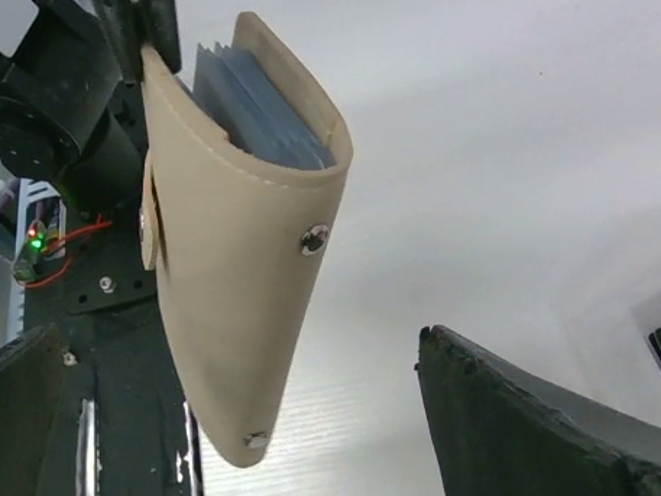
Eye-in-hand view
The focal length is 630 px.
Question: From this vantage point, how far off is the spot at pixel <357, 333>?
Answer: The spot at pixel <357, 333> lies at roughly 36.3 cm from the camera.

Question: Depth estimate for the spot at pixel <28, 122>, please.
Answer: In this image, the depth of the spot at pixel <28, 122> is roughly 31.7 cm.

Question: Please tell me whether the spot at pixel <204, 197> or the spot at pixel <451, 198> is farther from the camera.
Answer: Of the spot at pixel <204, 197> and the spot at pixel <451, 198>, the one farther from the camera is the spot at pixel <451, 198>.

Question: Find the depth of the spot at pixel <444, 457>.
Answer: The camera sees the spot at pixel <444, 457> at a depth of 13.4 cm.

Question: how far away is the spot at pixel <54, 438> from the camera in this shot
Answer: The spot at pixel <54, 438> has a depth from the camera of 35.8 cm.

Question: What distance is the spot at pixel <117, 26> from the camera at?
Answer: The distance from the camera to the spot at pixel <117, 26> is 12.2 cm.

